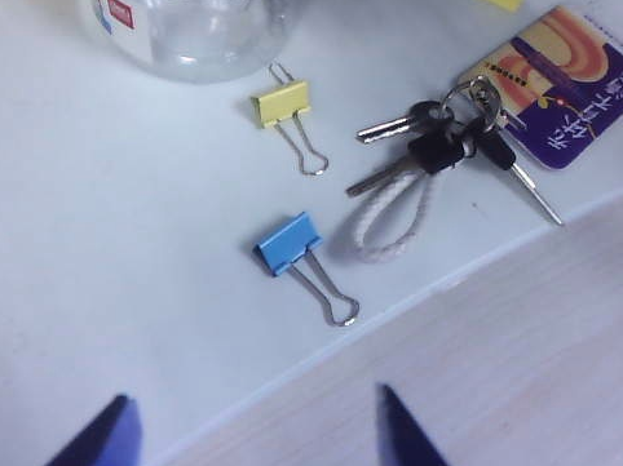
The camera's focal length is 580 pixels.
The z-distance from the camera to the blue clip located at [295, 240] is 0.242 meters.
